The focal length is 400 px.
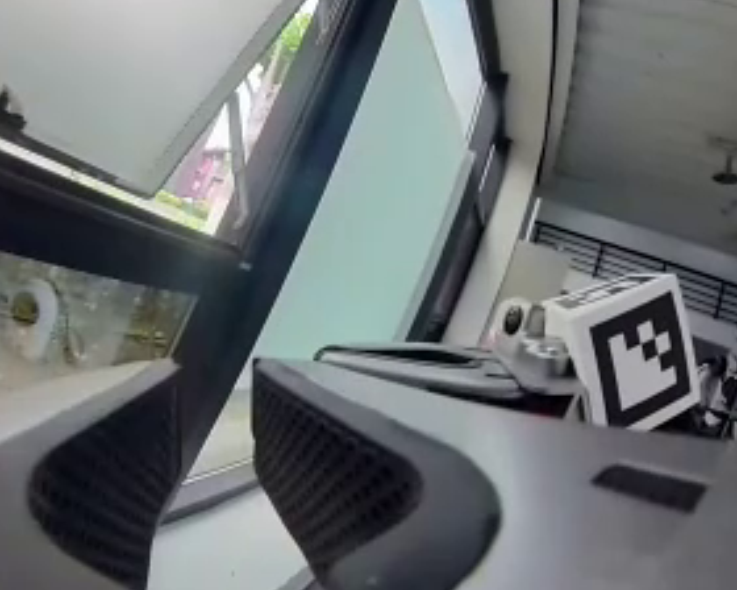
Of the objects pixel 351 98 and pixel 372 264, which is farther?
pixel 372 264

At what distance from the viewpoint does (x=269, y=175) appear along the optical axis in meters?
0.69

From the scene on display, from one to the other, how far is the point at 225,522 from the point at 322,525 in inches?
46.04

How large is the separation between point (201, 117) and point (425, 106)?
1.00 meters

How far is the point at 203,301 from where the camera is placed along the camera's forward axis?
717 mm

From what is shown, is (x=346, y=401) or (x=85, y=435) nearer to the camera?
(x=85, y=435)

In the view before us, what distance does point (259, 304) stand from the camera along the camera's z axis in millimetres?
731

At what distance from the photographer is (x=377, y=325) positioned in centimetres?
201.4

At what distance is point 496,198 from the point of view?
325.2 cm

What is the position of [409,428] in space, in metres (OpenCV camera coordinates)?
(0.008, 0.025, 0.081)

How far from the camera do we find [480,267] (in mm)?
3230

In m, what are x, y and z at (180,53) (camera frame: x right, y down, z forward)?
(-0.345, -0.465, 0.614)

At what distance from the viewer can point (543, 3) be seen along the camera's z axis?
163.2 centimetres

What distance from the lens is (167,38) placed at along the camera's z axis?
0.57 m

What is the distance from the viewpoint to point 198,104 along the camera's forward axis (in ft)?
2.40

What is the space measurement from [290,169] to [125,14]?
0.42m

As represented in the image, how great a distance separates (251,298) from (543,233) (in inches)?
173.51

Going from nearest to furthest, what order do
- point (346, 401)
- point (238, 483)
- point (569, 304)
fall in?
1. point (346, 401)
2. point (569, 304)
3. point (238, 483)

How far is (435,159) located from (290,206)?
126.7 cm

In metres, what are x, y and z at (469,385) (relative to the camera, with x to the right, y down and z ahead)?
(0.049, 0.044, 0.209)

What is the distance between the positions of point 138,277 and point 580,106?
325.1 centimetres

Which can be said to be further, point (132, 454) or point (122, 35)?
point (122, 35)

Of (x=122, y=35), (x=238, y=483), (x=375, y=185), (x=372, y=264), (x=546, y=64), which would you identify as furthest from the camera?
(x=546, y=64)
